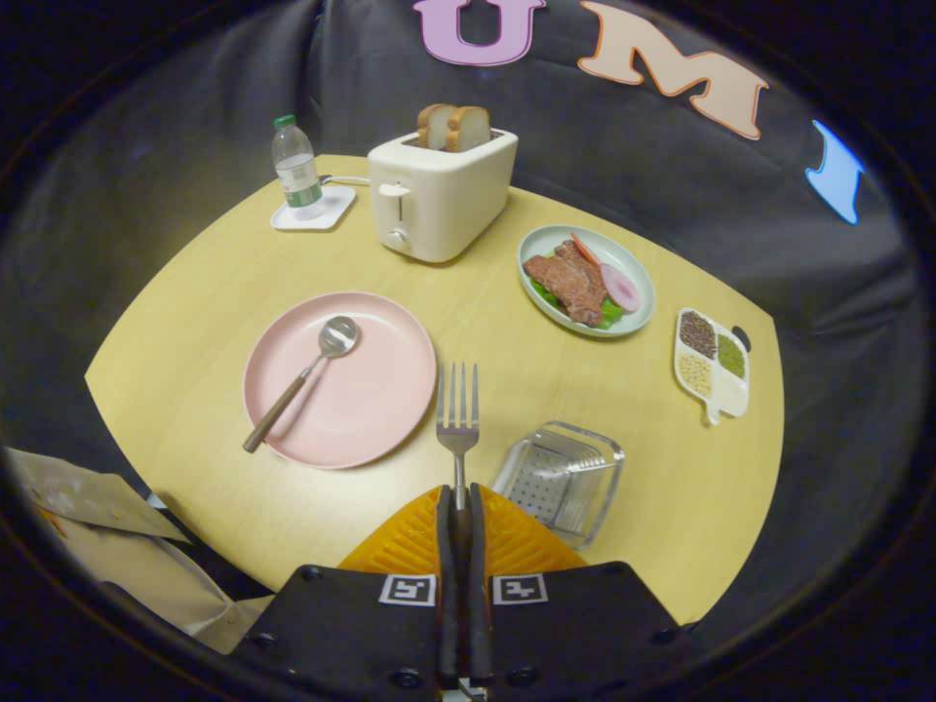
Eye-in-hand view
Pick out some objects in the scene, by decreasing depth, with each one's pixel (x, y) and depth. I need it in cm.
1. white divided spice tray: [334, 201]; 46.5 cm
2. light green plate: [543, 240]; 42.1 cm
3. onion slice: [621, 291]; 38.3 cm
4. cooked meat: [573, 287]; 35.1 cm
5. white divided spice tray: [711, 363]; 34.3 cm
6. clear plastic bottle: [292, 156]; 31.0 cm
7. pink plate: [355, 408]; 30.8 cm
8. white toaster: [429, 205]; 30.3 cm
9. bread slice: [469, 127]; 27.7 cm

